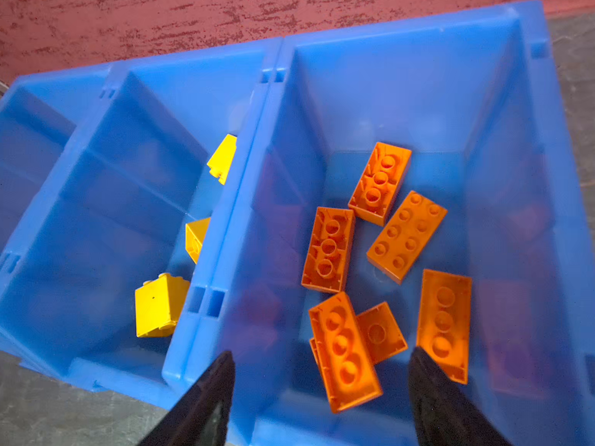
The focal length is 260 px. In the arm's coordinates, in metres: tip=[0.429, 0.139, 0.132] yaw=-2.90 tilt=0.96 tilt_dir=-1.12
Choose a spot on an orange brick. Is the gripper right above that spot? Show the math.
Orange brick: pixel (343, 354)
Spot straight below the gripper: (352, 361)
Offset right in the image ≈ -0.006 m
Offset up in the image ≈ 0.005 m
Image right, in the arm's axes = (cos(yaw), sin(yaw)) = (cos(-2.90), sin(-2.90)) = (-0.971, -0.239)
Image up, in the arm's axes = (-sin(yaw), cos(yaw)) = (0.239, -0.971)
Move = offset right × image right + offset up × image up = -0.006 × (-0.971, -0.239) + 0.005 × (0.239, -0.971) = (0.007, -0.003) m
Target = tip + move = (0.429, 0.139) + (0.007, -0.003) = (0.436, 0.136) m
Distance to move = √(0.007² + (-0.003)²) = 0.008 m
Lined up (within 0.02 m)? 0.008 < 0.02, so yes
